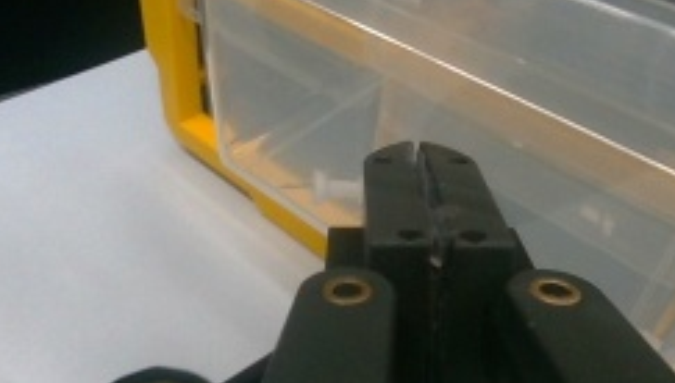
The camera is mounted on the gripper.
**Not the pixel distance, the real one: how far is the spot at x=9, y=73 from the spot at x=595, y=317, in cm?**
Approx. 105.2 centimetres.

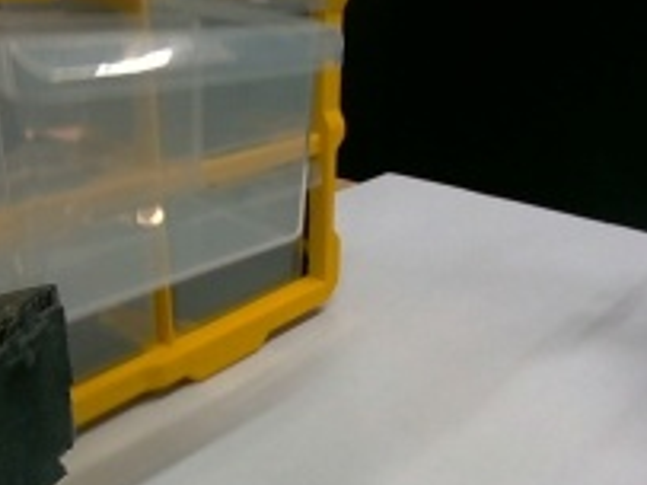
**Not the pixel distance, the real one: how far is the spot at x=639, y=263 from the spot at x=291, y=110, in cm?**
Approx. 41.1 centimetres.

